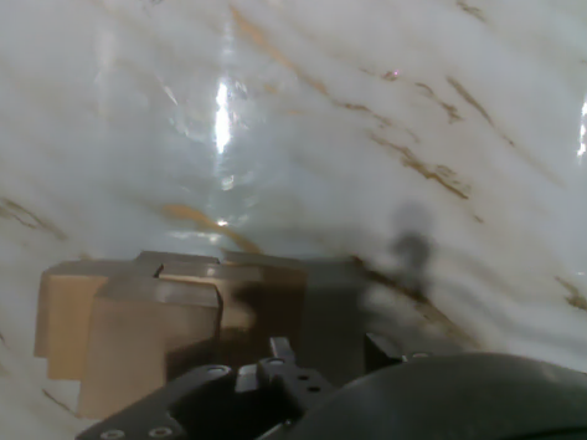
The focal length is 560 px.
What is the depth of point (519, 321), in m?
0.440
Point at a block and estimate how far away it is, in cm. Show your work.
Location: (155, 316)
Edges: (88, 342), (209, 359)
Span in the image = √((209 − 88)² + (359 − 342)²) = 122 px
True span ≈ 5.8 cm
Depth = focal length × true span / span in the image = 560 × 5.8 / 122 = 26.6 cm
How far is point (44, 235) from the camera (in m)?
0.431
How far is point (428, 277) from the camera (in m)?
0.437
